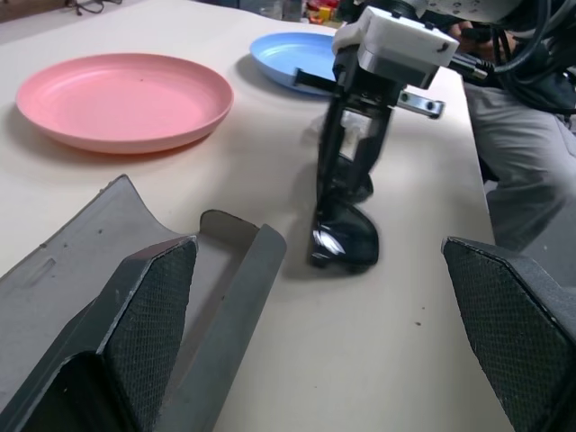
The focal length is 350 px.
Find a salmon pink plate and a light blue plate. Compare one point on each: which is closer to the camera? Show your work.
Salmon pink plate: pixel (124, 103), depth ≈ 35.9 cm
Light blue plate: pixel (279, 53), depth ≈ 51.7 cm
Comparison: 35.9 < 51.7
Answer: salmon pink plate
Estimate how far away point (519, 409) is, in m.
0.068
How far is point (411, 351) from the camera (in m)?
0.193
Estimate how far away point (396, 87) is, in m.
0.221
